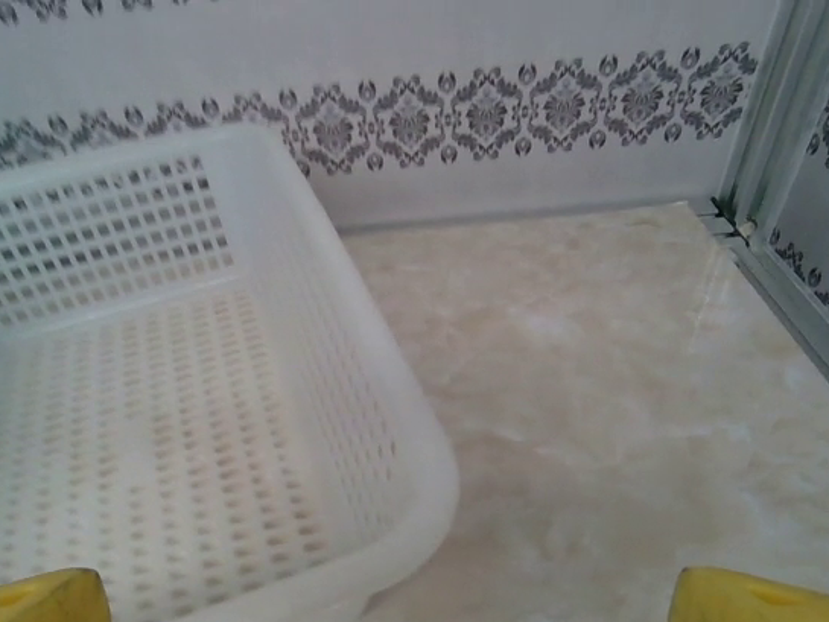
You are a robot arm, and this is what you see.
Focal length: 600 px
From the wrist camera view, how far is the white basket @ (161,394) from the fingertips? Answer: ~30.4 cm
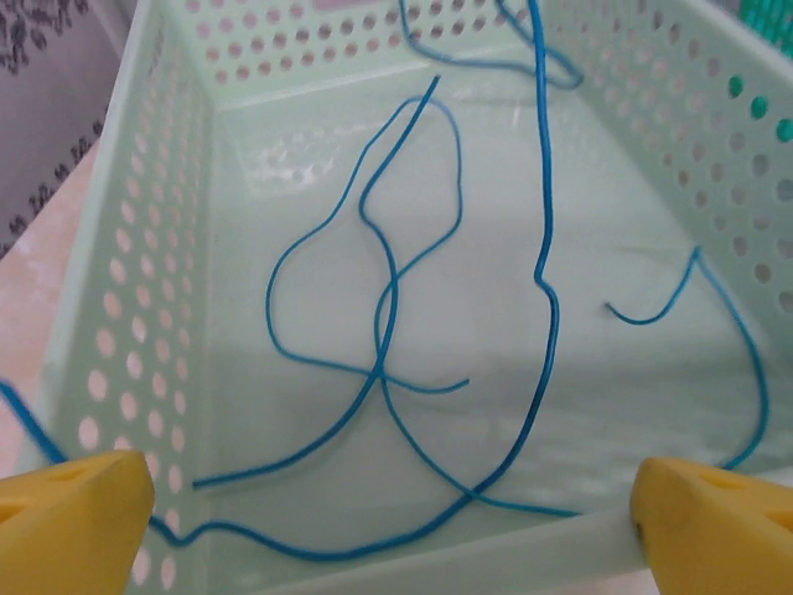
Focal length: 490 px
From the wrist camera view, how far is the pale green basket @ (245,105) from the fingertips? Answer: ~31.1 cm
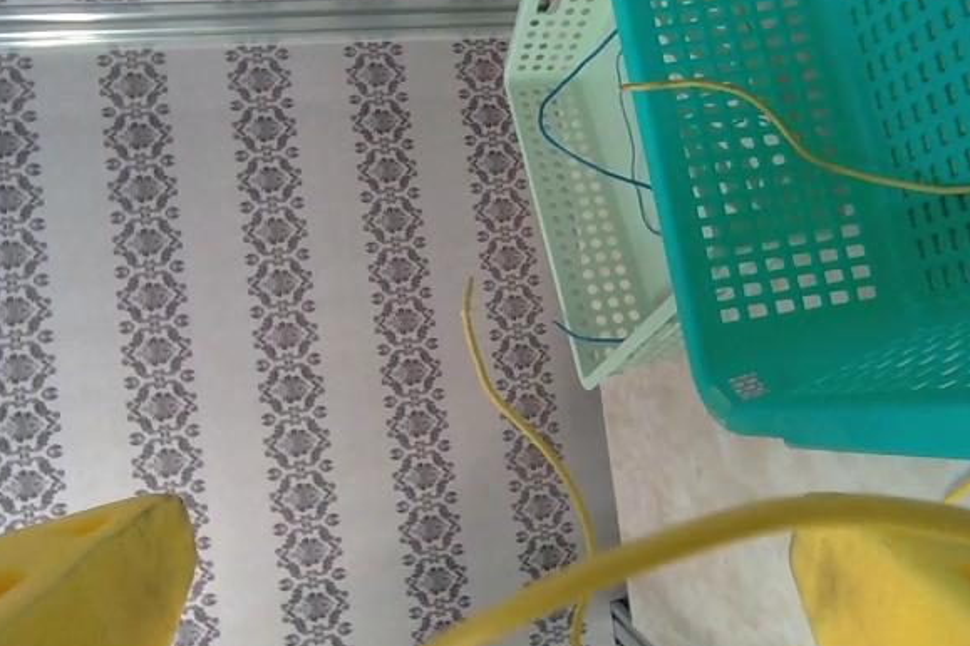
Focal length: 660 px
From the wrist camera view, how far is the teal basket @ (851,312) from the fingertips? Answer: ~28.3 cm
